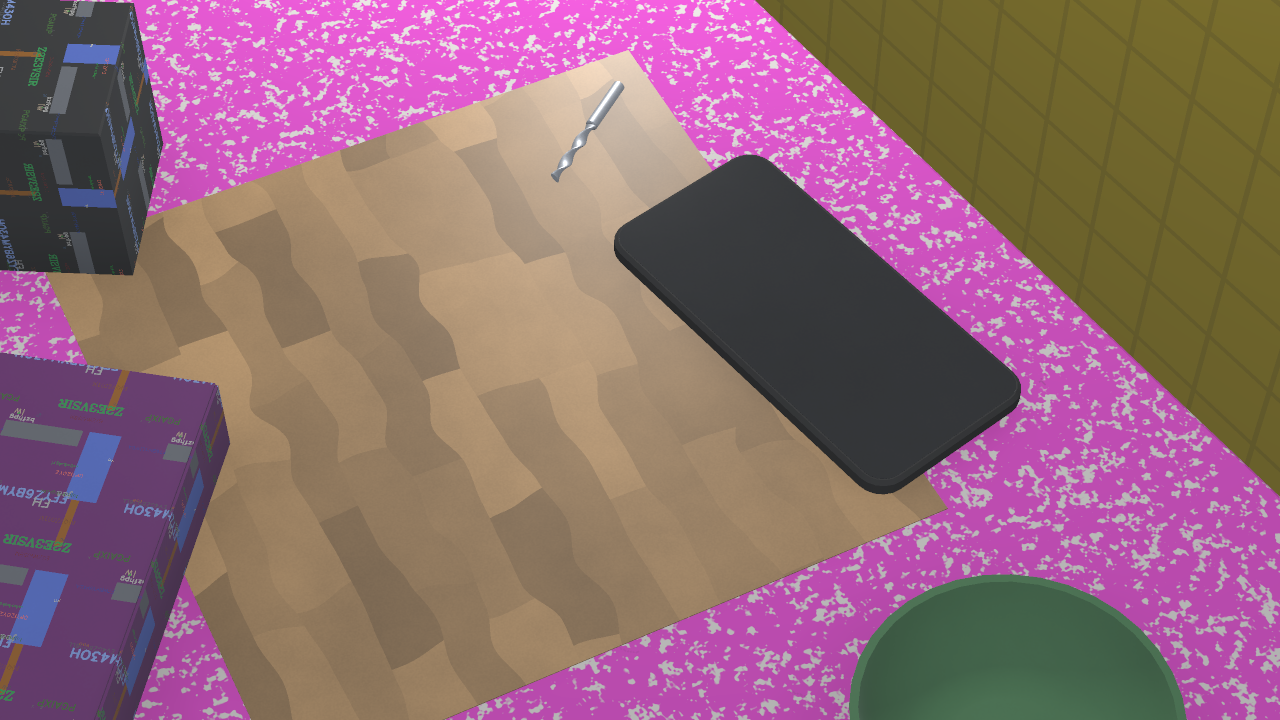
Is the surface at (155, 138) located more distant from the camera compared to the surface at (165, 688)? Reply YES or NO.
YES.
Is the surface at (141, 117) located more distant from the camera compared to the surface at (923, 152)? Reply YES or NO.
NO.
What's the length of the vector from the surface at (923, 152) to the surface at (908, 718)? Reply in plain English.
Straight line: 32.7 in.
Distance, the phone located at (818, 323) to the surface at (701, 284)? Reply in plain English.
Roughly 1.9 in.
